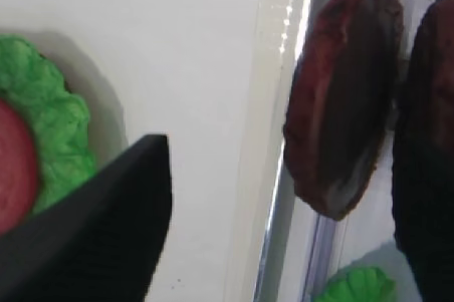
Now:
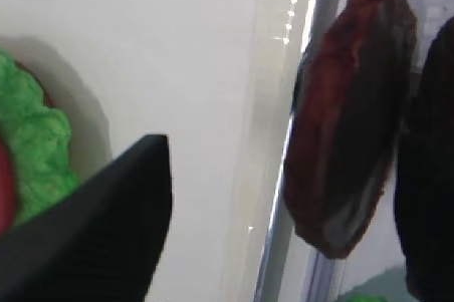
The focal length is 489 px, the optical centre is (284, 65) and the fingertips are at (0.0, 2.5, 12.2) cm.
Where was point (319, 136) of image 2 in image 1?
[313, 99]
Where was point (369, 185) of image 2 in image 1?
[362, 156]
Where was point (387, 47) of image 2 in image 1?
[374, 29]
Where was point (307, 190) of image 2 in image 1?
[304, 148]
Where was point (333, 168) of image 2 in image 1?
[327, 129]
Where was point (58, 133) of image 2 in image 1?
[78, 117]
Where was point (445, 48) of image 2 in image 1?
[426, 30]
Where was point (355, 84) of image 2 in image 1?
[344, 57]
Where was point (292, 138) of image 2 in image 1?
[290, 104]
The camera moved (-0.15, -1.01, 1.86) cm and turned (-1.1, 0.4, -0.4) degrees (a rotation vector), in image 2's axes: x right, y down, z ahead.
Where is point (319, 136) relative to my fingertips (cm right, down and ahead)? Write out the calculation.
Match in image 1: (313, 99)
Lens distortion: small
With the camera's turn undone = (313, 99) rotated by (1.1, -0.4, 0.4) degrees = (309, 90)
Shift in y = 90 - 136 = -46 px
Pixels from centre = 90 - 65 = 25 px
Depth = (focal length * move down - pixels from centre * move ahead) / shift = (489 * (-1.01) - 25 * 1.86) / (-46) = (-493.89 - 46.5) / (-46) = -540.39 / (-46) = 11.7 cm
Right of the camera = (x - centre x) * depth / focal length = (319 - 284) * 11.7 / 489 = 0.8 cm
Down from the camera = (y - centre y) * depth / focal length = (136 - 65) * 11.7 / 489 = 1.7 cm
Offset = (right, down, depth) - fingertips = (0.8, 1.7, 11.7) - (0.0, 2.5, 12.2) = (0.8, -0.8, -0.5) cm
Between the fingers? yes
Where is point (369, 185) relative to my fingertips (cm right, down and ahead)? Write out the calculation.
Match in image 1: (362, 156)
Lens distortion: small
With the camera's turn undone = (362, 156) rotated by (1.1, -0.4, 0.4) degrees = (358, 147)
Shift in y = 147 - 185 = -38 px
Pixels from centre = 147 - 65 = 82 px
Depth = (focal length * move down - pixels from centre * move ahead) / shift = (489 * (-1.01) - 82 * 1.86) / (-38) = (-493.89 - 152.52) / (-38) = -646.41 / (-38) = 17.0 cm
Right of the camera = (x - centre x) * depth / focal length = (369 - 284) * 17.0 / 489 = 3.0 cm
Down from the camera = (y - centre y) * depth / focal length = (185 - 65) * 17.0 / 489 = 4.2 cm
Offset = (right, down, depth) - fingertips = (3.0, 4.2, 17.0) - (0.0, 2.5, 12.2) = (3.0, 1.7, 4.8) cm
Between the fingers? no
